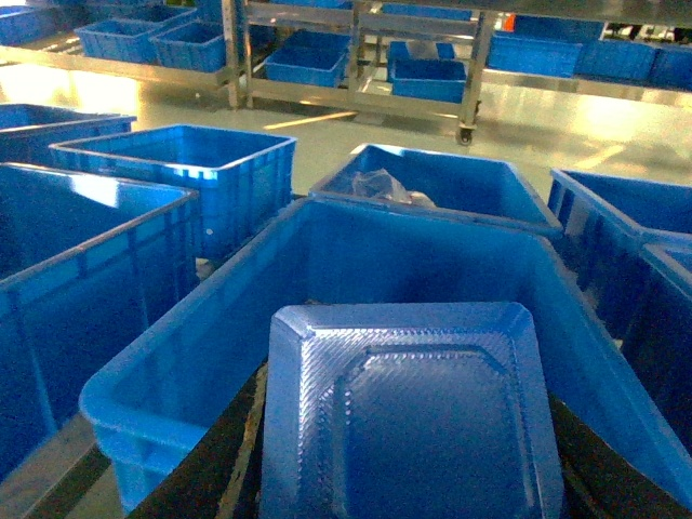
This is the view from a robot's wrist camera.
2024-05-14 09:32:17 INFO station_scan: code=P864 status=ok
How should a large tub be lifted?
Grip it firmly by the rim on opposite sides and keep it level.
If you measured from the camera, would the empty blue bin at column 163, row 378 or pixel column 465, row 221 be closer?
empty blue bin at column 163, row 378
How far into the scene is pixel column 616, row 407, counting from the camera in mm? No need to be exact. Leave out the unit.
287
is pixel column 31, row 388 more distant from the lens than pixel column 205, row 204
No
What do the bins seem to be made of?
Plastic, by the look of it
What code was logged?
P864
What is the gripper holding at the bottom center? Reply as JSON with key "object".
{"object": "blue block-shaped item with rounded corners"}
